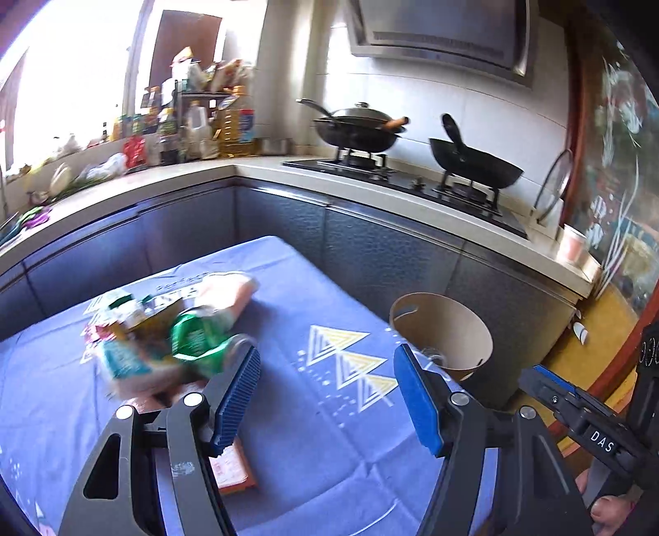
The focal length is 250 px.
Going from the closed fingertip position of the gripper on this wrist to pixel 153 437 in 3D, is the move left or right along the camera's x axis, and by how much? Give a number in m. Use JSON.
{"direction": "left", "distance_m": 0.059}

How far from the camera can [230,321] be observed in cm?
30.2

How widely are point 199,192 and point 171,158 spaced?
35.7cm

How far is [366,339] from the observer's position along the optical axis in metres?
0.333

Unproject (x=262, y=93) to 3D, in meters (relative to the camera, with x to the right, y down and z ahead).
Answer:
(-0.309, -0.925, 0.944)

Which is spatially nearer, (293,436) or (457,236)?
(293,436)

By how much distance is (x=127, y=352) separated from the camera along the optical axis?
191 mm

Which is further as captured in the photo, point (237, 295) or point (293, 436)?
point (237, 295)

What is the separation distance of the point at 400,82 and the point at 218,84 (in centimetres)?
83.9

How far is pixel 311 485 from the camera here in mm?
179

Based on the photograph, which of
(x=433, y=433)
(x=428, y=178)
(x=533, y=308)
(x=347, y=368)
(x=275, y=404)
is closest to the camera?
(x=433, y=433)

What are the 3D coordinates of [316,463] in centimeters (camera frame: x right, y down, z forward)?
(-0.9, 17.3, 19.9)

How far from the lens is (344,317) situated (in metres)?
0.366

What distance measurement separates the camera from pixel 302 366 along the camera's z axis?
291 mm

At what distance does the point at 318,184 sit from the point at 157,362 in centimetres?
58.3

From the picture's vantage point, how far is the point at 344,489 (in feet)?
0.586

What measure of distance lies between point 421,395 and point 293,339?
25.3 centimetres

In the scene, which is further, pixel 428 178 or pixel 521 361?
pixel 428 178

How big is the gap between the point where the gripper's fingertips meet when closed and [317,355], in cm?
18.5

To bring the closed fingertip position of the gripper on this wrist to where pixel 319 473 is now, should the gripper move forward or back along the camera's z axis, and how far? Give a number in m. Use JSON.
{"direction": "forward", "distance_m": 0.060}

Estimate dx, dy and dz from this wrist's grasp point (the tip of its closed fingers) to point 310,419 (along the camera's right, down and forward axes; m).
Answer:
(-0.015, 0.107, 0.107)

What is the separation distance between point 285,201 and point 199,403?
74.0 centimetres

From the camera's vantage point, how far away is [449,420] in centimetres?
6.8

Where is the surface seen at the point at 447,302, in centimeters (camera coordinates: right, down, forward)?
(26.3, 4.0, 50.3)

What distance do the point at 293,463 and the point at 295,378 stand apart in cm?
10.1

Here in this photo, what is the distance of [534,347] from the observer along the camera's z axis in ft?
1.630

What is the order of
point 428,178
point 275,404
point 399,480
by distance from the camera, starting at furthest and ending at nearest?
point 428,178, point 275,404, point 399,480
